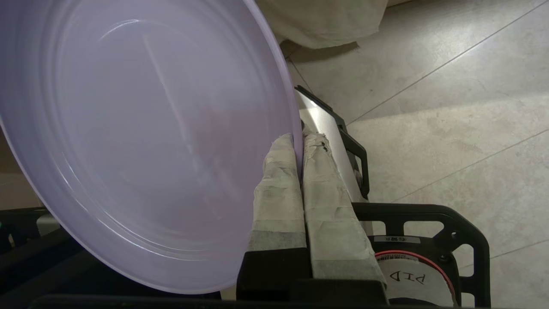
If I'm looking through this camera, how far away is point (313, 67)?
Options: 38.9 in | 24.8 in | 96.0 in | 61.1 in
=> 38.9 in
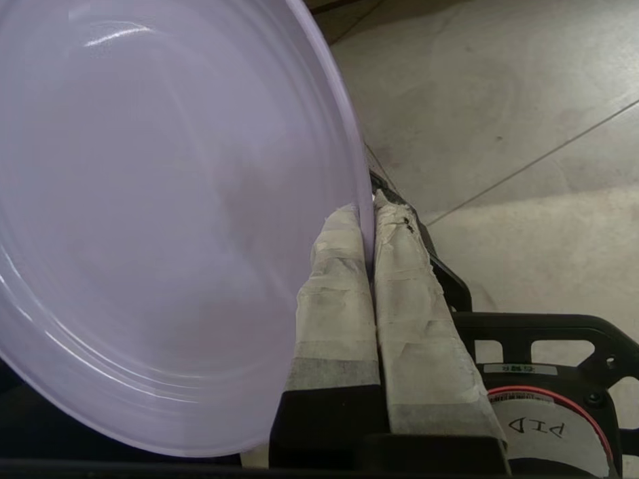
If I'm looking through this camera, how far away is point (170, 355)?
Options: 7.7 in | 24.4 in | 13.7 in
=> 7.7 in
